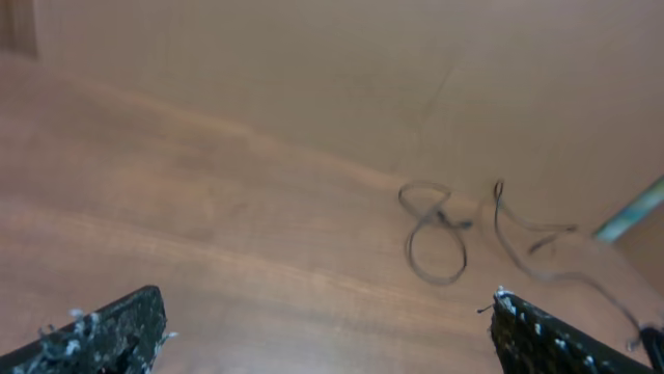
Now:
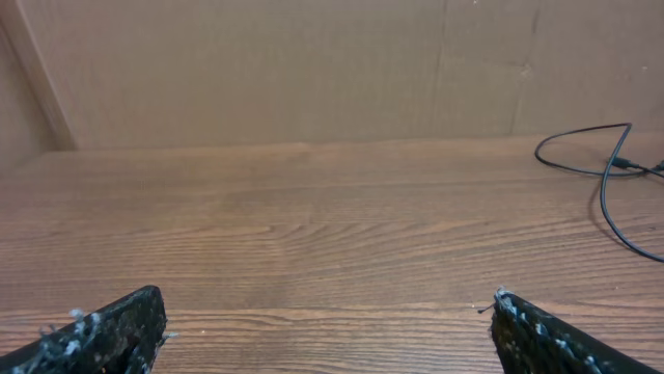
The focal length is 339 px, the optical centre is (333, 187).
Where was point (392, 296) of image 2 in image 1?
[275, 258]
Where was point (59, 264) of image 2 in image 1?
[39, 173]
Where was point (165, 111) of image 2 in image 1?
[138, 61]
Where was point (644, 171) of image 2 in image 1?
[451, 225]
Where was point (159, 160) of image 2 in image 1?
[121, 101]
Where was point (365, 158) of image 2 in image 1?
[289, 157]
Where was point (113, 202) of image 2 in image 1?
[81, 130]
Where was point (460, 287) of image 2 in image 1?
[315, 263]
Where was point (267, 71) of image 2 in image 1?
[236, 65]
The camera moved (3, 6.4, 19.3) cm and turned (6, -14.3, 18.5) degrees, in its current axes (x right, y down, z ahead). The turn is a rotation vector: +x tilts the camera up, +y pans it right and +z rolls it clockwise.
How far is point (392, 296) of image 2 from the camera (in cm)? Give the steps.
In image 1: (275, 258)
Lens distortion: small
Without the rotation = (275, 258) rotated by (-6, 14.3, -18.5) degrees = (390, 297)
Disparity in x = 390 - 392 = -2 px, too small to triangulate
Depth ≈ 30.6 cm
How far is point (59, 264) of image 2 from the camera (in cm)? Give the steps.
In image 1: (39, 173)
Lens distortion: small
Without the rotation = (39, 173) rotated by (-6, 14.3, -18.5) degrees = (173, 276)
Disparity in x = 173 - 59 = 114 px
Pixels from centre = 173 - 333 = -160 px
Depth = (focal length × move right - pixels from centre × move ahead) / disparity = (339 × 3 - (-160) × 19.3) / 114 = (1017 - (-3088)) / 114 = 4105 / 114 = 36.0 cm
